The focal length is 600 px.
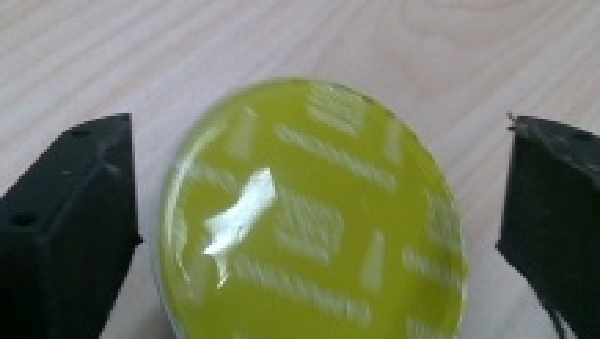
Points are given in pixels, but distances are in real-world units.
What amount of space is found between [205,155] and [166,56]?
7.4 cm

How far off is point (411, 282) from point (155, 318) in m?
0.057

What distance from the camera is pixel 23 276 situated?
6.5 centimetres

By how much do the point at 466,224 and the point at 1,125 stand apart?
0.357 ft

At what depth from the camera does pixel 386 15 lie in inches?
6.58

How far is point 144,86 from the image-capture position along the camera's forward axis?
14.5 cm

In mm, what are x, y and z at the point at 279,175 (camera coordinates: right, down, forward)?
(-3, 1, 84)

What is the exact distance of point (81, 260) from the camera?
7.4cm

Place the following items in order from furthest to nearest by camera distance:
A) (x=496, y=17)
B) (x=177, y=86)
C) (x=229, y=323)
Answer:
(x=496, y=17)
(x=177, y=86)
(x=229, y=323)

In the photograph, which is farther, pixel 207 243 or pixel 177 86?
pixel 177 86

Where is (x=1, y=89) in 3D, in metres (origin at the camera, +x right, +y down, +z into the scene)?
(-0.072, -0.019, 0.139)

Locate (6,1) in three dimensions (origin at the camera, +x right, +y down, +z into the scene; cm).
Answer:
(-7.8, -4.5, 15.3)

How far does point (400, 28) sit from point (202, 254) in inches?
4.20

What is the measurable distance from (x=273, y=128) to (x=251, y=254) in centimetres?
1.8

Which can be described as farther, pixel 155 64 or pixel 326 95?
pixel 155 64

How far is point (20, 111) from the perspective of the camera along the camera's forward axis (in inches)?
5.39

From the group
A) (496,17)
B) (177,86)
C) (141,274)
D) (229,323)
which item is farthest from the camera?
(496,17)

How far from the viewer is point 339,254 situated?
83 mm

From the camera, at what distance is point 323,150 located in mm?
87

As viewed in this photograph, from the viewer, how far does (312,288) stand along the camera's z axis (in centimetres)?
8.1

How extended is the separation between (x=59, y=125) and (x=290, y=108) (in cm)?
7.3

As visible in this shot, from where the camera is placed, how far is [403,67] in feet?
0.519

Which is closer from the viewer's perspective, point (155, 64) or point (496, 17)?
point (155, 64)
